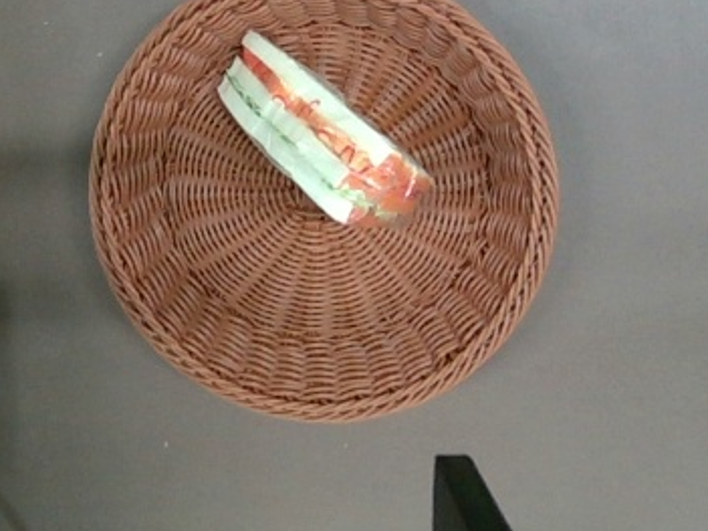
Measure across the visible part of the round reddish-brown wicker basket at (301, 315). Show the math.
Actual size ≈ 29.3 cm
Opposite edges: (94, 159), (555, 225)
Size in the image = √((555 - 94)² + (225 - 159)²) = 466 px
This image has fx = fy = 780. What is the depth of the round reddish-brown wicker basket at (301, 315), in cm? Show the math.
Distance from the camera = focal length × actual size / size in the image = 780 × 29.3 / 466 = 49.0 cm
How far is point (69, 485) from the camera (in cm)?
58.1
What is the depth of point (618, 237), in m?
0.532
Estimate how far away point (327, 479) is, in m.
0.570
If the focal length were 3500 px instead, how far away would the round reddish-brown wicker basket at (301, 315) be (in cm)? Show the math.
Distance from the camera = focal length × actual size / size in the image = 3500 × 29.3 / 466 = 220.1 cm
